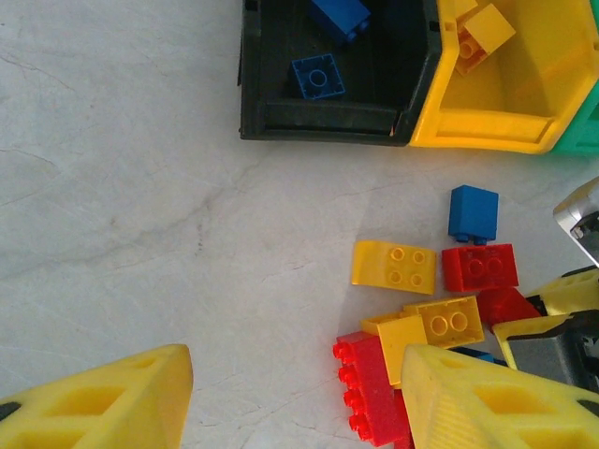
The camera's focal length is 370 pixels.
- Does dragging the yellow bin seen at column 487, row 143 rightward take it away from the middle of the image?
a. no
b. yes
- b. yes
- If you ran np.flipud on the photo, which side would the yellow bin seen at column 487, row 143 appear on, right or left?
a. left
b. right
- b. right
